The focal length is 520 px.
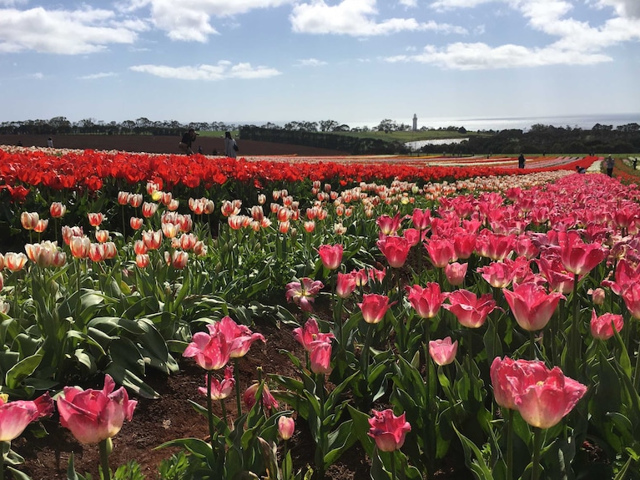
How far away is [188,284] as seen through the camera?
3.24 metres

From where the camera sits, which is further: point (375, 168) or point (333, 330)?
point (375, 168)

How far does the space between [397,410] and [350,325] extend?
2.43 feet

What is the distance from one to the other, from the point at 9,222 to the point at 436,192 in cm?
585

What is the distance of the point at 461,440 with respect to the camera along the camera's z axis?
1717mm

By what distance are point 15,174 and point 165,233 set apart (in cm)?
426

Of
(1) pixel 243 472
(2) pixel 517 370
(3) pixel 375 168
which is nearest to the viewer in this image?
(2) pixel 517 370

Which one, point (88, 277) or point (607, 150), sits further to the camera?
point (607, 150)

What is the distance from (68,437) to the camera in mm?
2300

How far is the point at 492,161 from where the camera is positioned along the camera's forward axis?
43.0 meters

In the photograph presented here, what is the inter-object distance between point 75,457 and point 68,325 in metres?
0.65

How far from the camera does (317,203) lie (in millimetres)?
6079

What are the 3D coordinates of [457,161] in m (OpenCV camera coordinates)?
(11.16, -6.36, 41.97)

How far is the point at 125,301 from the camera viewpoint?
2966 millimetres

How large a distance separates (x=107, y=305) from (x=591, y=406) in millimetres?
2477

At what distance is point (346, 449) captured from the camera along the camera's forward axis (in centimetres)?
217

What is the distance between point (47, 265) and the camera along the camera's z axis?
2753mm

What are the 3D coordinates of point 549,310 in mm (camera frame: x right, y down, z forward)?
(677, 207, 1523)

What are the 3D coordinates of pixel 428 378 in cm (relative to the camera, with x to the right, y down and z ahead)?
(43, 55, 204)

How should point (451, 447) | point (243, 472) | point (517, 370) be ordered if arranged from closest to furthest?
point (517, 370), point (243, 472), point (451, 447)

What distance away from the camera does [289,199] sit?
17.9ft

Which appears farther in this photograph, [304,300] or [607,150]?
[607,150]

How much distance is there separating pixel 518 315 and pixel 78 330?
6.97 feet
